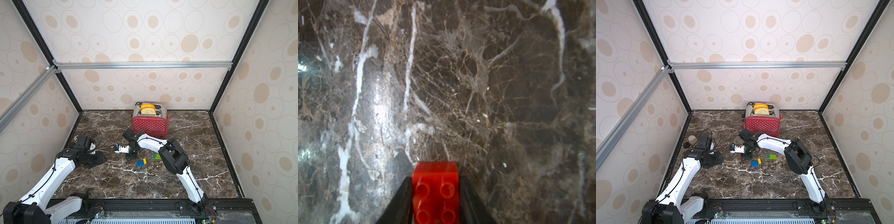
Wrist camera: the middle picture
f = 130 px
**Question:** what is distance of the red brick near (435, 191) to the camera
Use mm. Don't use digits.
**Answer:** Eighty-three millimetres.

